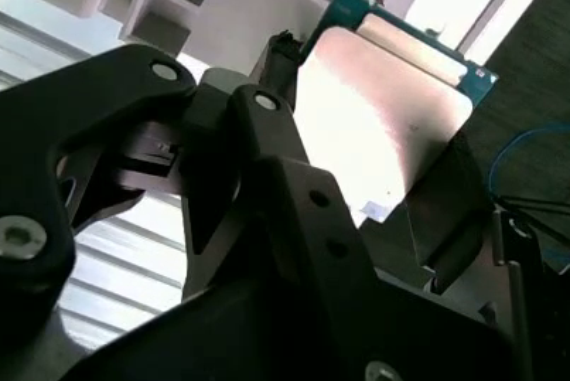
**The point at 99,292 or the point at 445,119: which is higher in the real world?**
point at 445,119

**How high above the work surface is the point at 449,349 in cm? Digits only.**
27

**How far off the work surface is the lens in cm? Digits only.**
32

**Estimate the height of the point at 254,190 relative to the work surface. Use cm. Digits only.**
25

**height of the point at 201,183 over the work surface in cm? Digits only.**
23

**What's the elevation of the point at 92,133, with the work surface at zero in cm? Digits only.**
25

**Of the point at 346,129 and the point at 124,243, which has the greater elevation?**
point at 346,129

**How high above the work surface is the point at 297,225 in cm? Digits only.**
26

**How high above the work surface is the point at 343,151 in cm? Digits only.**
20

